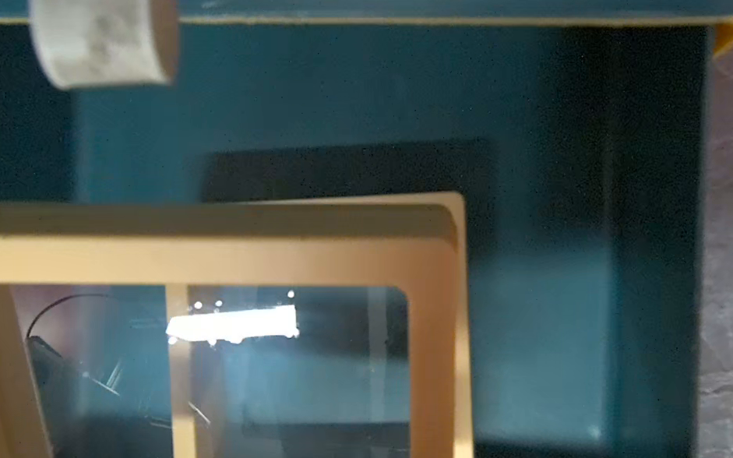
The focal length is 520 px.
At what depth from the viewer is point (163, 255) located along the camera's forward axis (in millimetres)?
77

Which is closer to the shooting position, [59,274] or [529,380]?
[59,274]

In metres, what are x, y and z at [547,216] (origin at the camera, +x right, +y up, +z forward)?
(0.058, 0.004, 0.161)

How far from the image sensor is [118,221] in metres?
0.083

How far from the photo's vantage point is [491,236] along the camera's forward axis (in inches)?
6.47

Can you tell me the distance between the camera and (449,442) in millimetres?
80

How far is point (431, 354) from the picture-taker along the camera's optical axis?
76 millimetres

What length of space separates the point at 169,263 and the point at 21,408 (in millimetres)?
54

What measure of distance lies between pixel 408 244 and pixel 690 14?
6.1 centimetres

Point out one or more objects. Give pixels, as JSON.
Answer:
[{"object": "open bottom drawer", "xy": [654, 283]}]

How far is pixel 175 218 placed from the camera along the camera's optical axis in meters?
0.083

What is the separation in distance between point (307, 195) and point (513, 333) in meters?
0.080

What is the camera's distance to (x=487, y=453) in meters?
0.164

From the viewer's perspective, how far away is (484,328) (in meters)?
0.165

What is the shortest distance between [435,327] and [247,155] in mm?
123

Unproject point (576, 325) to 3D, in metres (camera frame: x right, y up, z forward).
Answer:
(0.067, -0.029, 0.158)
